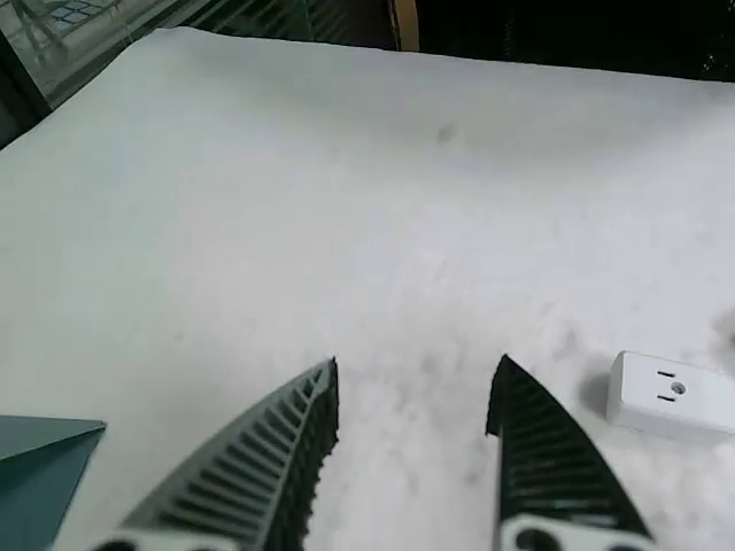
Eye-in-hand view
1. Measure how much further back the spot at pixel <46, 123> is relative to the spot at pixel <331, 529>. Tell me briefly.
Looks like 0.24 m.
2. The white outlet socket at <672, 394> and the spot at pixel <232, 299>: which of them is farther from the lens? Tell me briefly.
the spot at pixel <232, 299>
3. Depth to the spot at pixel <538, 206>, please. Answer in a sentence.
I'd say 0.33 m.
